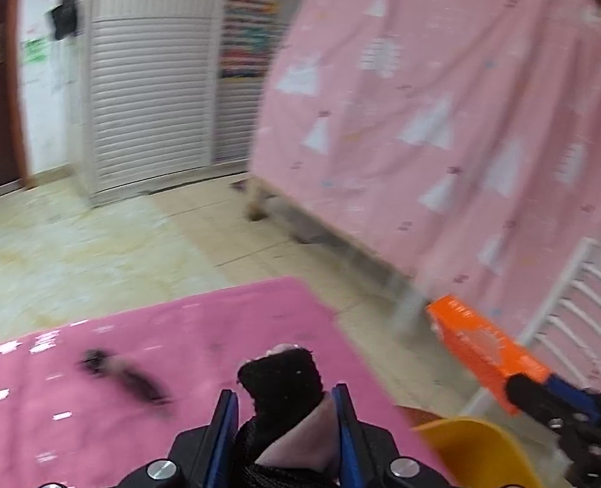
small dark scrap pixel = [126, 374]
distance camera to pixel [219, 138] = 2.24 m
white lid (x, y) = not in the image
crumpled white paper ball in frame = 0
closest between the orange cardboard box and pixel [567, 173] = the orange cardboard box
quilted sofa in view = 0
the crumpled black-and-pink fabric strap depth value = 0.08 m
